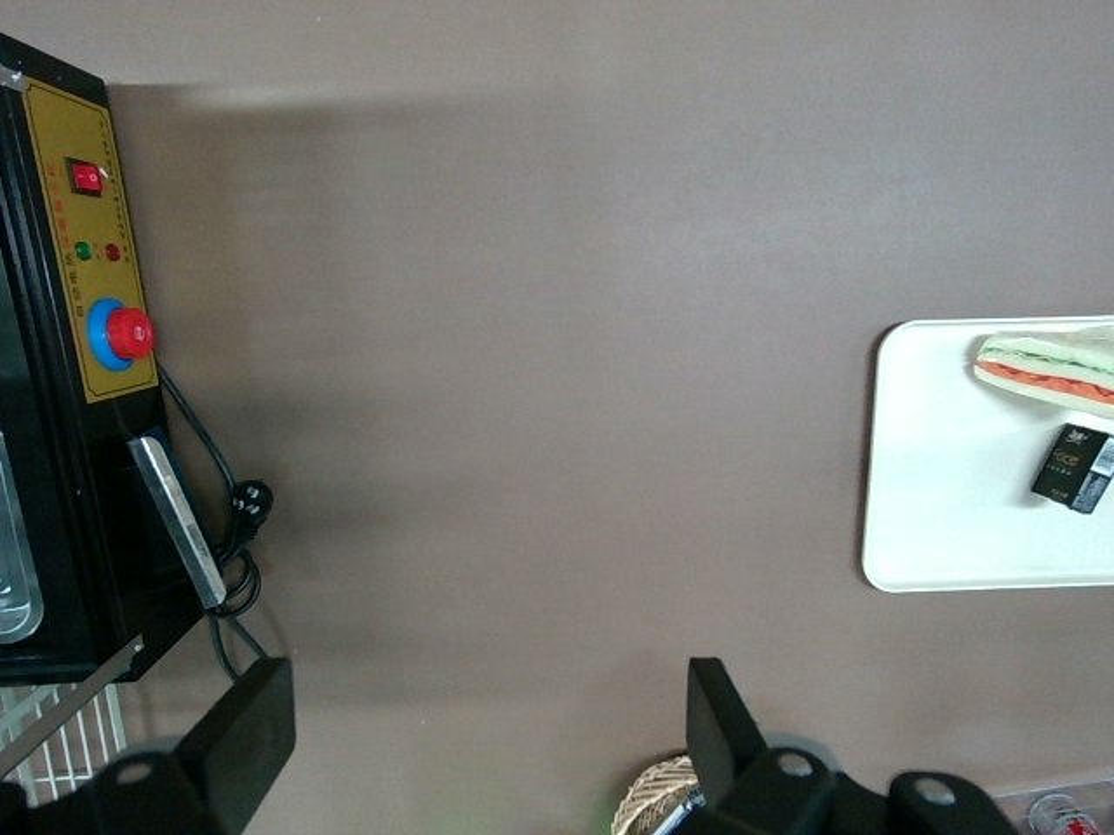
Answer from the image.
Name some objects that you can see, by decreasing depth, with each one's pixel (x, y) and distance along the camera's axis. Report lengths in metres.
1. white rectangular tray: [956, 458], 0.605 m
2. small black box: [1078, 468], 0.561 m
3. sandwich: [1073, 369], 0.514 m
4. white wire rack: [79, 693], 0.447 m

